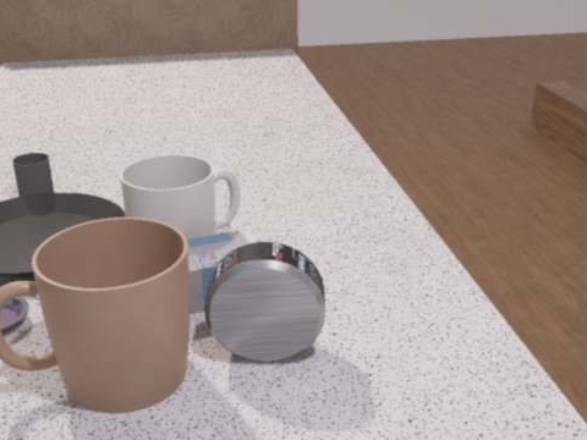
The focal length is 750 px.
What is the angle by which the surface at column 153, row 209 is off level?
89 deg.
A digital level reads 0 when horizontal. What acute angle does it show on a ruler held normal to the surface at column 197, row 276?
1 deg.
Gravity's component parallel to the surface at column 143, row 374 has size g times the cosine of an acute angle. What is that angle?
6 deg.
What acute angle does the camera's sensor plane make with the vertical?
26 deg.
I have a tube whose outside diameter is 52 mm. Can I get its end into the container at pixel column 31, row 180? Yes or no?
No.
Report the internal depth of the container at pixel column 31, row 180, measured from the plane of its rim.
43 mm.
